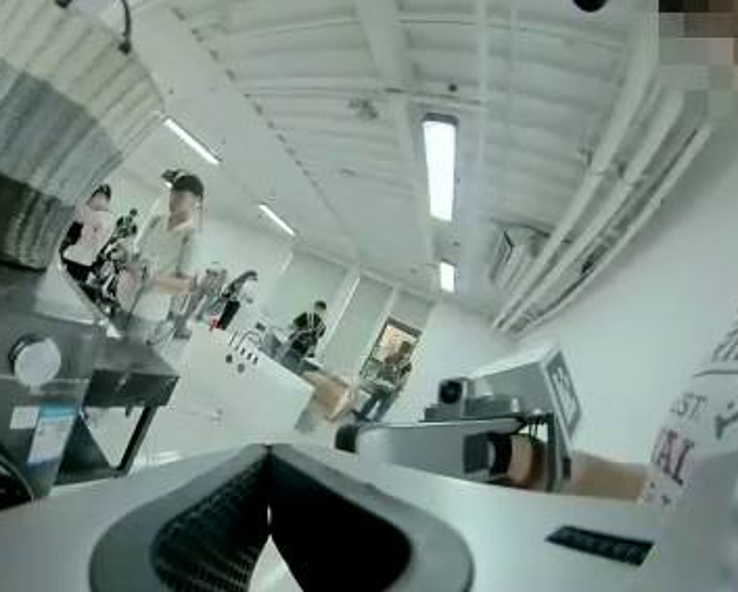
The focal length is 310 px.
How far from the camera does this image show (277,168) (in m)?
3.876

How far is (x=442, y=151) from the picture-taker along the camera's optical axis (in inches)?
74.14

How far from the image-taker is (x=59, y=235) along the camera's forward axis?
394 millimetres

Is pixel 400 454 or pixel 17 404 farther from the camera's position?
pixel 17 404

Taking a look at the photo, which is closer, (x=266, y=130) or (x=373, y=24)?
(x=373, y=24)

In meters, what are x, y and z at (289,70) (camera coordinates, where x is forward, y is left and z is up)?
(2.079, 0.501, 1.752)

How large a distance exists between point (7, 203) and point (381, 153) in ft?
9.408

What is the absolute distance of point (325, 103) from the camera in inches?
93.35

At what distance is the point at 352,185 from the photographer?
3.634m

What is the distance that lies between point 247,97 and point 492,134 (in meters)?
2.185

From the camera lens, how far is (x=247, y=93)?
8.232ft

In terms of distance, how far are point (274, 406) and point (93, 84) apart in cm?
318.1

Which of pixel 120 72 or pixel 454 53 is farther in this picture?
pixel 454 53

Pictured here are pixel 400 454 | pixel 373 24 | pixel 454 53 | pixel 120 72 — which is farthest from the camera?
pixel 454 53

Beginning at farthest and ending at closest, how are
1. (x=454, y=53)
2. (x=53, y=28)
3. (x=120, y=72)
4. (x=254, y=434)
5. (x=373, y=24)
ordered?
(x=254, y=434) > (x=454, y=53) > (x=373, y=24) > (x=120, y=72) > (x=53, y=28)

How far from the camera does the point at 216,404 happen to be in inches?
114.31

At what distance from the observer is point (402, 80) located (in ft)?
5.474

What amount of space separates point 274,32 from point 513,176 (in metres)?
1.997

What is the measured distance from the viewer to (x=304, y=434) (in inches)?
138.29

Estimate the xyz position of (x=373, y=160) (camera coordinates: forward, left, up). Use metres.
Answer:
(2.971, -0.086, 1.299)

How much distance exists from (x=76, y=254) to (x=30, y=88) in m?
2.101

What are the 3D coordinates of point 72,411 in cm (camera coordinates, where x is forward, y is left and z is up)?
(31.8, 42.8, -18.4)

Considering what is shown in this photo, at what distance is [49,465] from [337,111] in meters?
2.828
